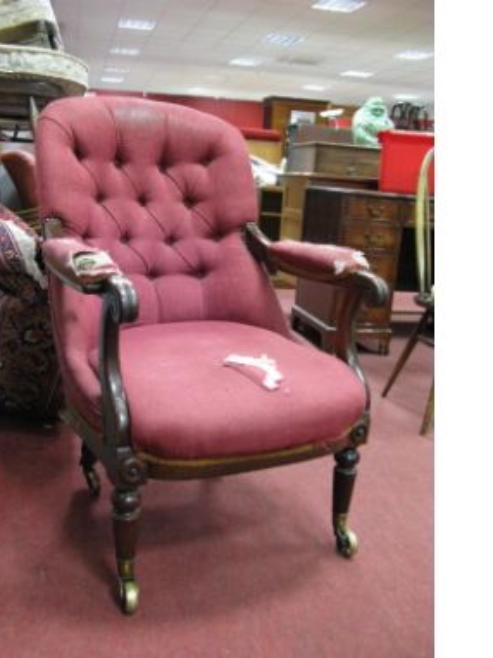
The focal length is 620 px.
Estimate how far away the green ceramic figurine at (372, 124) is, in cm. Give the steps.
Edge pixels: (372, 96), (372, 147)
Physical size: about 29.8 cm
Size in pixels = 147 - 96 = 51 px
Distance from the camera = focal length * physical size / size in pixels = 620 * 29.8 / 51 = 362.3 cm
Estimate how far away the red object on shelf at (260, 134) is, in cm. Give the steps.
Edge pixels: (240, 132), (281, 135)
Physical size: about 37.2 cm
Size in pixels = sqrt((281 - 240)^2 + (135 - 132)^2) = 41 px
Distance from the camera = focal length * physical size / size in pixels = 620 * 37.2 / 41 = 562.5 cm
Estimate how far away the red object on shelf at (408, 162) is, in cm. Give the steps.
Edge pixels: (405, 130), (405, 194)
Physical size: about 30.4 cm
Size in pixels = 194 - 130 = 64 px
Distance from the camera = focal length * physical size / size in pixels = 620 * 30.4 / 64 = 294.5 cm
